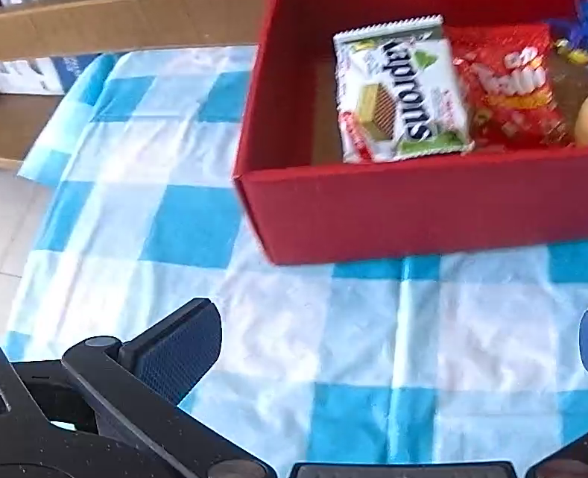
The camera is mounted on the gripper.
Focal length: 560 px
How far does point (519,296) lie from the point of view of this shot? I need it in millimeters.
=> The z-distance from the camera to point (519,296) is 256 millimetres.
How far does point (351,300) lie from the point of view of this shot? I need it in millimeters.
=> The z-distance from the camera to point (351,300) is 273 millimetres.
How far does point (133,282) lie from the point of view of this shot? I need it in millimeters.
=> The z-distance from the camera to point (133,282) is 302 millimetres.
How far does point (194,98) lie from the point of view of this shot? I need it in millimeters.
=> The z-distance from the camera to point (194,98) is 389 millimetres.
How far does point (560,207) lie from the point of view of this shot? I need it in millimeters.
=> The z-distance from the camera to point (560,207) is 241 millimetres.
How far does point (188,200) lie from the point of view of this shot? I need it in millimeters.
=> The z-distance from the camera to point (188,200) is 331 millimetres.
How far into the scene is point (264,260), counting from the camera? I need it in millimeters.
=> Seen from the camera, point (264,260) lies at a depth of 296 millimetres.
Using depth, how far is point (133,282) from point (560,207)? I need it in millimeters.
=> Measured in 3D, the distance from point (133,282) to point (560,207) is 226 millimetres.
